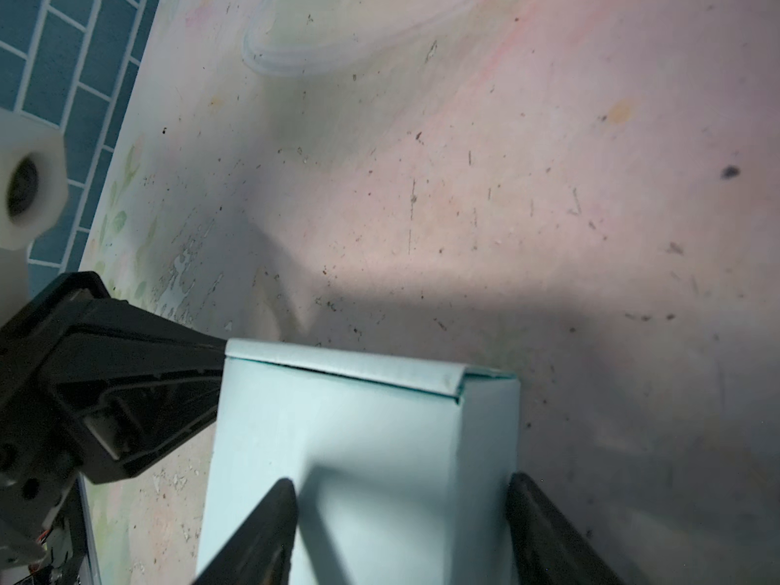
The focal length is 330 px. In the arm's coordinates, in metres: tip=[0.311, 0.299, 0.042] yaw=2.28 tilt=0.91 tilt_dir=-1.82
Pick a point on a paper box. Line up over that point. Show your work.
Paper box: pixel (391, 436)
Spot straight below the gripper: (393, 494)
Error right in the image: about 0.011 m
Error up in the image: about 0.018 m
Image right, in the arm's axes = (cos(yaw), sin(yaw)) = (cos(2.28), sin(2.28)) = (-0.651, 0.759)
Image up, in the arm's axes = (-sin(yaw), cos(yaw)) = (-0.759, -0.651)
Move = error right * image right + error up * image up = 0.011 * (-0.651, 0.759) + 0.018 * (-0.759, -0.651) = (-0.021, -0.003) m
Goal = tip + move = (0.311, 0.299) + (-0.021, -0.003) = (0.290, 0.296) m
Distance to move = sqrt((-0.021)^2 + (-0.003)^2) = 0.021 m
Already lined up (within 0.02 m)? 0.021 >= 0.02, so no
